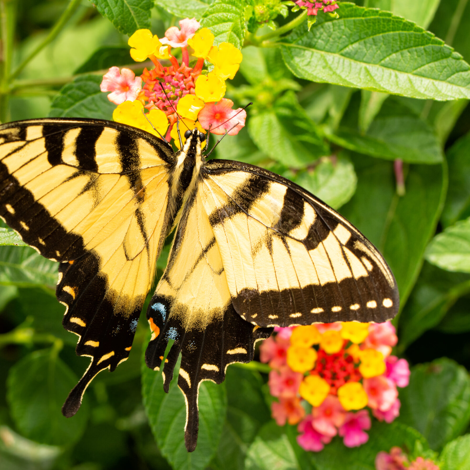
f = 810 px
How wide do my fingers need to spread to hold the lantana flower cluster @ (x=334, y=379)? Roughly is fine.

33 mm

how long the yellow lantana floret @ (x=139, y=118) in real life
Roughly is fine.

11 mm

